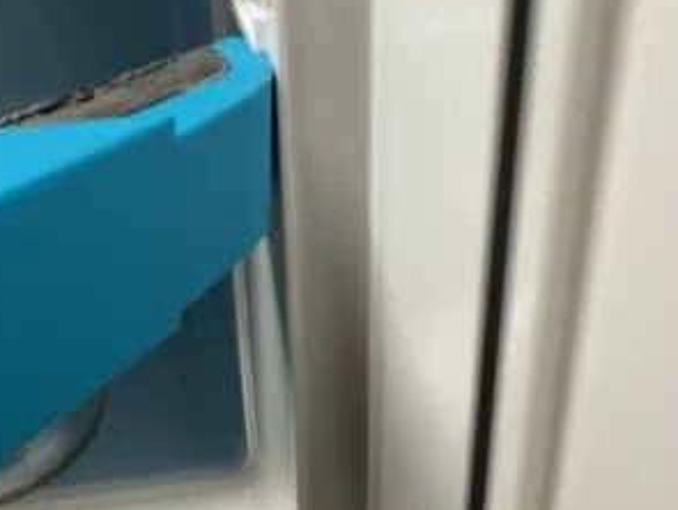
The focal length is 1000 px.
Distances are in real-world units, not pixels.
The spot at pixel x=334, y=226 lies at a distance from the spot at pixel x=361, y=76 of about 2.7 cm.
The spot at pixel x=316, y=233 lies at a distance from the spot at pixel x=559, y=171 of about 5.1 cm.
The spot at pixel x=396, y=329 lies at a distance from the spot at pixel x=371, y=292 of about 0.9 cm.
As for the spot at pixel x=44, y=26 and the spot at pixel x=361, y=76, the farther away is the spot at pixel x=44, y=26.
